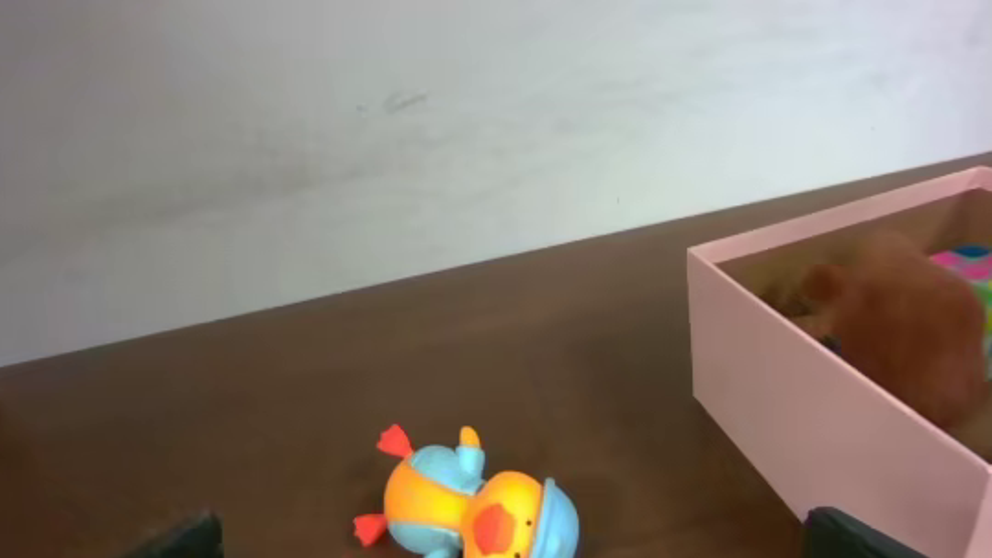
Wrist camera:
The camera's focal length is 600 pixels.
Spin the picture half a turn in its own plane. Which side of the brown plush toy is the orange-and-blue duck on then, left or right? right
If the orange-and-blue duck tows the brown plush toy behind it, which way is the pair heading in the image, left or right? left
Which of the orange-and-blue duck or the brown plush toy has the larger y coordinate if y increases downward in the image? the orange-and-blue duck
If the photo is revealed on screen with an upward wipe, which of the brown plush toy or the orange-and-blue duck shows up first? the orange-and-blue duck
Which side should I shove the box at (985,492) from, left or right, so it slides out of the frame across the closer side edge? left
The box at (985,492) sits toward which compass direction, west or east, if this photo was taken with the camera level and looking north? east
